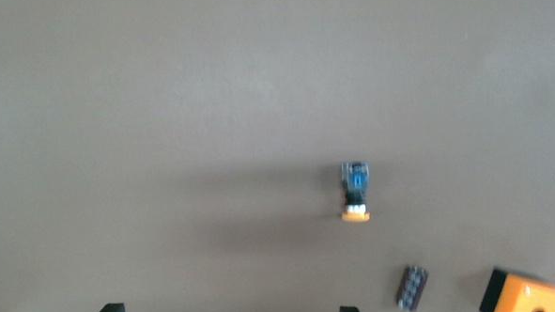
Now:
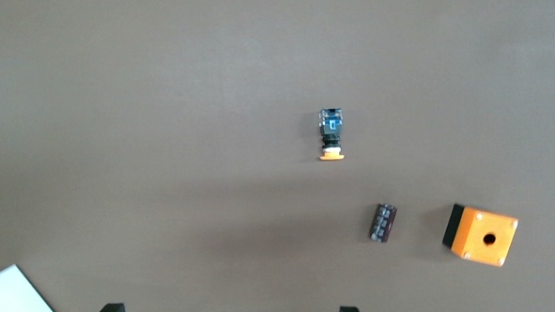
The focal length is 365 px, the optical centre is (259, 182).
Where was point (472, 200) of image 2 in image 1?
[515, 265]
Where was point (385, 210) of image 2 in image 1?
[414, 273]
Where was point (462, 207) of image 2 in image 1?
[504, 273]
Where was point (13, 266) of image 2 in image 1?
out of view
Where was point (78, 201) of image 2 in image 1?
[72, 255]
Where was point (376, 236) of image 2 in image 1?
[404, 302]
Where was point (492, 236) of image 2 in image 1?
out of view
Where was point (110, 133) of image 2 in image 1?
[108, 182]
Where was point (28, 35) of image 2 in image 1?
[21, 74]
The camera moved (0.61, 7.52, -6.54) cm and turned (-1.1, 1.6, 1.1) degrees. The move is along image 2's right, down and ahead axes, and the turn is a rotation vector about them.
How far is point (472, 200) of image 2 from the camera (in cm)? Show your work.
Same point in image 1: (515, 265)
Lens distortion: small
With the camera's turn undone = (515, 265) rotated by (1.1, -1.6, -1.1) degrees = (501, 251)
Parallax in y = 251 − 200 = 51 px
Pixels from centre = 251 − 182 = 69 px
Depth = (focal length × move down − pixels from centre × move ahead) ÷ parallax = (365 × 7.52 − 69 × (-6.54)) ÷ 51 = (2744.8 − (-451.26)) ÷ 51 = 3196.06 ÷ 51 = 62.7 cm
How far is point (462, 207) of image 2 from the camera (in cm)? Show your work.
Same point in image 1: (504, 273)
Lens distortion: small
With the camera's turn undone = (504, 273) rotated by (1.1, -1.6, -1.1) degrees = (490, 260)
Parallax in y = 260 − 207 = 53 px
Pixels from centre = 260 − 182 = 78 px
Depth = (focal length × move down − pixels from centre × move ahead) ÷ parallax = (365 × 7.52 − 78 × (-6.54)) ÷ 53 = (2744.8 − (-510.12)) ÷ 53 = 3254.92 ÷ 53 = 61.4 cm
